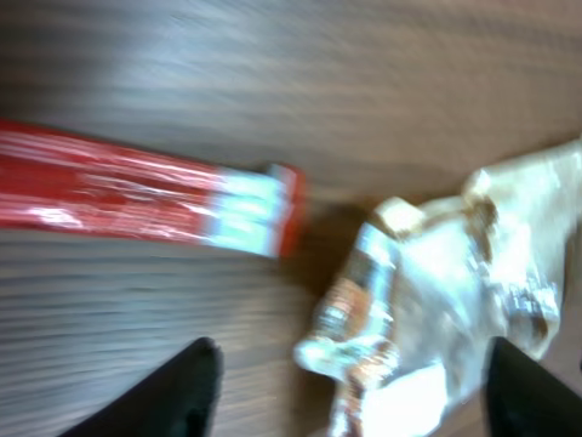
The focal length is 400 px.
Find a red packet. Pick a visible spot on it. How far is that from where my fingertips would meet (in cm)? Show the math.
Where the fingertips would meet: at (341, 358), depth ≈ 9.5 cm
Red packet: at (46, 180), depth ≈ 10.2 cm
Forward = object depth - fingertip depth = 10.2 - 9.5 = 0.7 cm
Right of the fingertips ≈ -7.7 cm
Down from the fingertips ≈ -4.4 cm
Total distance = √(forward² + right² + down²) = √(0.7² + (-7.7)² + (-4.4)²) = 8.9 cm
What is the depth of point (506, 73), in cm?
18.6
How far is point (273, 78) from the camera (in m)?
0.130
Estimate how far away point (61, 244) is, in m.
0.115
